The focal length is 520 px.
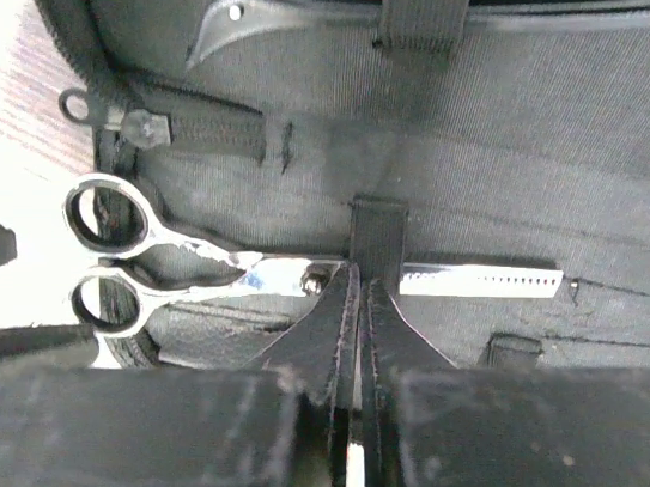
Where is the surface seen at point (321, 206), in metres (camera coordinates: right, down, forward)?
(-0.001, -0.011, 0.150)

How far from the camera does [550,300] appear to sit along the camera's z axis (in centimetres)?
15.0

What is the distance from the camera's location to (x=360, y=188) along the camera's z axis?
146 millimetres

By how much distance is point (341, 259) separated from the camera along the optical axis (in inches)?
6.03

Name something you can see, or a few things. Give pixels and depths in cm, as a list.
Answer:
- elastic strap (377,229): 14.7 cm

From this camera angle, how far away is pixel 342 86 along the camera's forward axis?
0.13 meters

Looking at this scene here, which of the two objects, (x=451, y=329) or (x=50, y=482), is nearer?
(x=50, y=482)

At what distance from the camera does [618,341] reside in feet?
0.50

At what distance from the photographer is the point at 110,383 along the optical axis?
0.116 ft

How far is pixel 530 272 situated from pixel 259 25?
0.322 ft

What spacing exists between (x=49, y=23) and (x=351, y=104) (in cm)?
7.1

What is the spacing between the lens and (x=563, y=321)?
5.98 inches

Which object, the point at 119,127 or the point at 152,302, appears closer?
the point at 119,127

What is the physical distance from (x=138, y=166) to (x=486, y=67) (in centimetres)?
10.1

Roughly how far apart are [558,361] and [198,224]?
0.12 meters

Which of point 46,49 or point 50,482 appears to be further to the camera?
point 46,49

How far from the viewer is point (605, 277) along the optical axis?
0.14 m

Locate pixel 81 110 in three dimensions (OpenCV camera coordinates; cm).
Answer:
(-6.8, -3.7, 15.0)
